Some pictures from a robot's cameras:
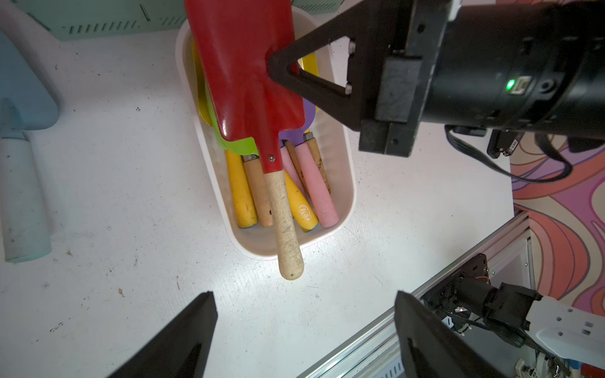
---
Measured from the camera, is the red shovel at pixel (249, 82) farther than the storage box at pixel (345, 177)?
no
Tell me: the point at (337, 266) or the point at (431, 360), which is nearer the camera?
the point at (431, 360)
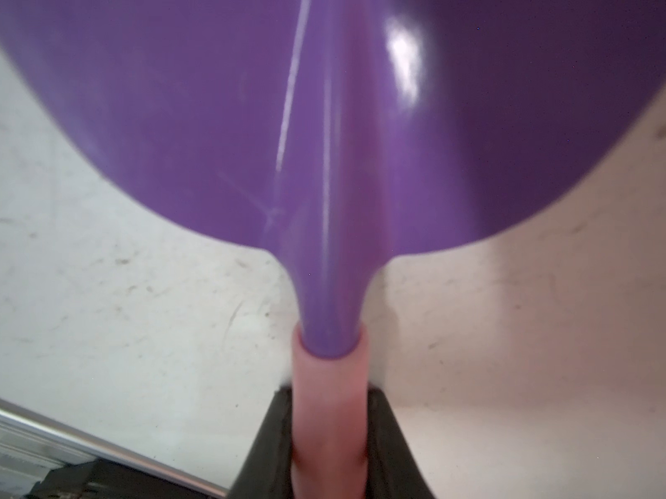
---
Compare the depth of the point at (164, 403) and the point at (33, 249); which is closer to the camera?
the point at (33, 249)
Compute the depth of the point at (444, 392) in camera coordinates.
9.5cm
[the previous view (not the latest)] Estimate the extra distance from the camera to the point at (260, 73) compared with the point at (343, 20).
4.4cm
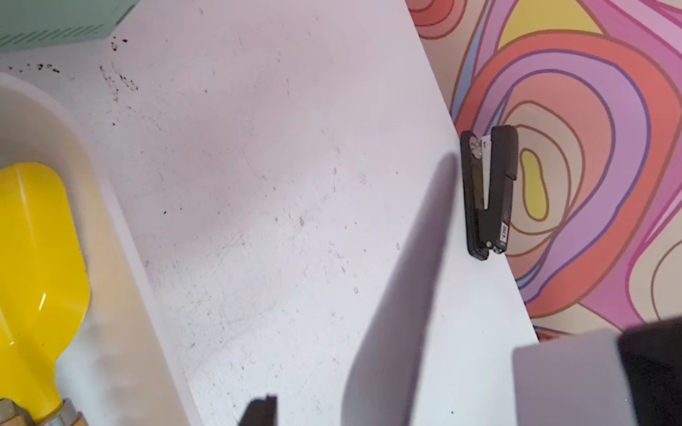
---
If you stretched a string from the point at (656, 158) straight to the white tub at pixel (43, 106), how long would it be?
61.3cm
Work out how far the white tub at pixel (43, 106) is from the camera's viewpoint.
19.3cm
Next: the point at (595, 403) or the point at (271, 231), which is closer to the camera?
the point at (595, 403)
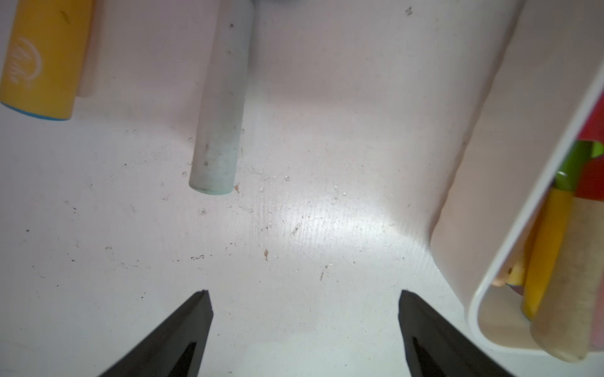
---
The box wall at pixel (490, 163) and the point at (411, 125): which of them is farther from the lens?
the point at (411, 125)
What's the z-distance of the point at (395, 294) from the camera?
21.1cm
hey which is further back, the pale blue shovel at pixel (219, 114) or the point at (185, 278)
the point at (185, 278)
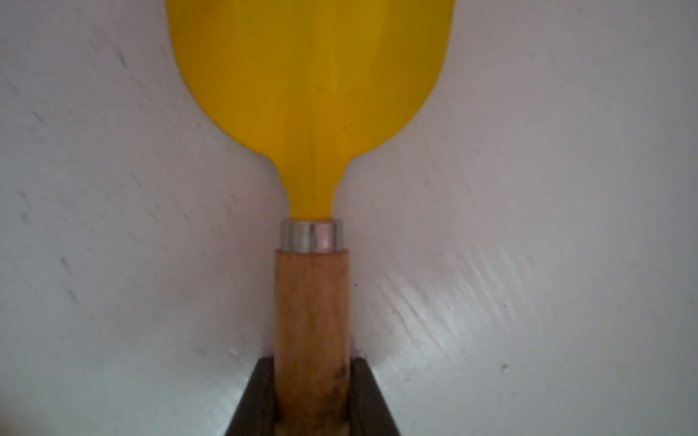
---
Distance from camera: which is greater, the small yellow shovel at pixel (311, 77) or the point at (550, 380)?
the point at (550, 380)
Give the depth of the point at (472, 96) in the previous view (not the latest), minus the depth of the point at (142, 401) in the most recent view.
5.4cm
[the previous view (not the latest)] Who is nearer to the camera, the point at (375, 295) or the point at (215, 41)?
the point at (215, 41)
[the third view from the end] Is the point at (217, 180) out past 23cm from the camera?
yes
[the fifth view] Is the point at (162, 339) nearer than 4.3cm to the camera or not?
no
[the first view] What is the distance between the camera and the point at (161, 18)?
21.0cm
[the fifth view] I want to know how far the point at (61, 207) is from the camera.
7.7cm
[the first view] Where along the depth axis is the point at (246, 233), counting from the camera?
25.6cm
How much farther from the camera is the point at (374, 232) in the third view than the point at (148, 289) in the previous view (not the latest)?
25.4cm
